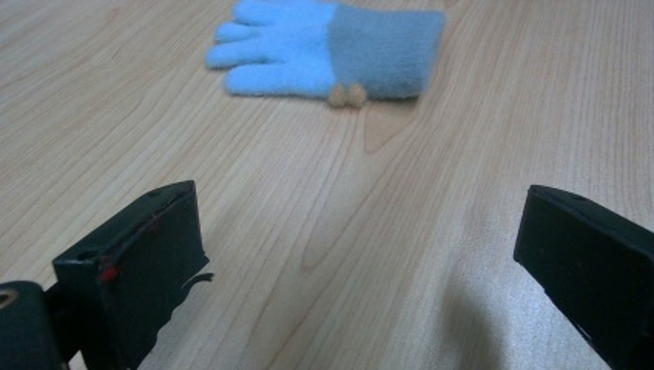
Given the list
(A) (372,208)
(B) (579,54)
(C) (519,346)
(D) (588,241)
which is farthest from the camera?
(B) (579,54)

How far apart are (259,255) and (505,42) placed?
0.173 metres

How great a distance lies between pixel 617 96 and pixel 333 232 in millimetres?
148

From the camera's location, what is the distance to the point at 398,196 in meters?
0.135

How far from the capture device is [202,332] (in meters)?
0.112

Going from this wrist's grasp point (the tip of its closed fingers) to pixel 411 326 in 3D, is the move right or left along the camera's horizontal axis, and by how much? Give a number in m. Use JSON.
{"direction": "right", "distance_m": 0.017}

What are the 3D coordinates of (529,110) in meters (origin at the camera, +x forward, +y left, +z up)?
(0.155, -0.094, 0.035)

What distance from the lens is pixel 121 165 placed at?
158 mm

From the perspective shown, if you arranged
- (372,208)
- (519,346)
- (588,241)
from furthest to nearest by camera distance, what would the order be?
(372,208) → (519,346) → (588,241)

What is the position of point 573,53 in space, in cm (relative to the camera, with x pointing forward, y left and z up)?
(17.5, -13.0, 7.0)

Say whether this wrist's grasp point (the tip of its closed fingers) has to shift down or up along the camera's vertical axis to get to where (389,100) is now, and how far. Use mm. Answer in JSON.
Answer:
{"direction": "up", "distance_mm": 49}

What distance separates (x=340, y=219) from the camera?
13.1 centimetres

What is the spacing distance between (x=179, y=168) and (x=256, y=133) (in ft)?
0.128

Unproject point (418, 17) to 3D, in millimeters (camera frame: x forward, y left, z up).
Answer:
(172, -47, 87)

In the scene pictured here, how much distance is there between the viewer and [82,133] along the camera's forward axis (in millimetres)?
173

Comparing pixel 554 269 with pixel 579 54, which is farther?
pixel 579 54

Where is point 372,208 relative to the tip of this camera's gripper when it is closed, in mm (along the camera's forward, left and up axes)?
(19, -8, -2)

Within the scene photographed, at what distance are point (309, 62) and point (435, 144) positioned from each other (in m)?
0.077

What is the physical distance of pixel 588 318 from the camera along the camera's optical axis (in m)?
0.070

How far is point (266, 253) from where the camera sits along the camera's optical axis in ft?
0.413

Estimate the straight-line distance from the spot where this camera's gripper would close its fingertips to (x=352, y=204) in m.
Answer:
0.021

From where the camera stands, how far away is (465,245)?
12.1cm

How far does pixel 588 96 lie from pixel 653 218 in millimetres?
65

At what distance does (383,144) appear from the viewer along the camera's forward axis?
0.151 metres

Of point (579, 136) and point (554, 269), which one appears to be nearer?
point (554, 269)

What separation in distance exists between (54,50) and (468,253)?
0.917 ft

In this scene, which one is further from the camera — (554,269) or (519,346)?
(519,346)
